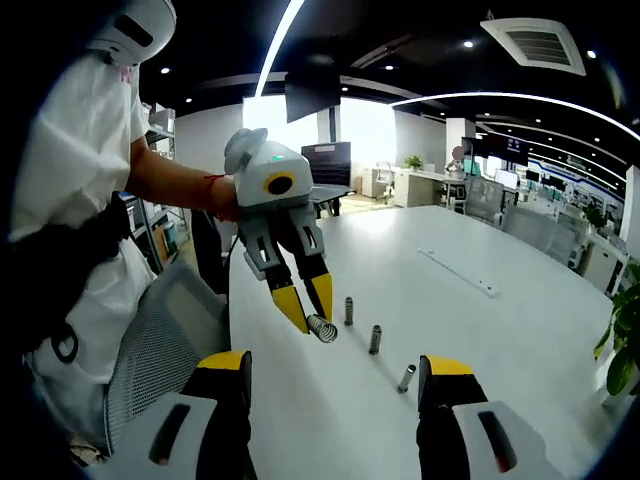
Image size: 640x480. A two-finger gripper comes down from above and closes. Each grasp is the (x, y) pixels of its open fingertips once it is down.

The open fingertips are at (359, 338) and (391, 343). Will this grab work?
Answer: Yes

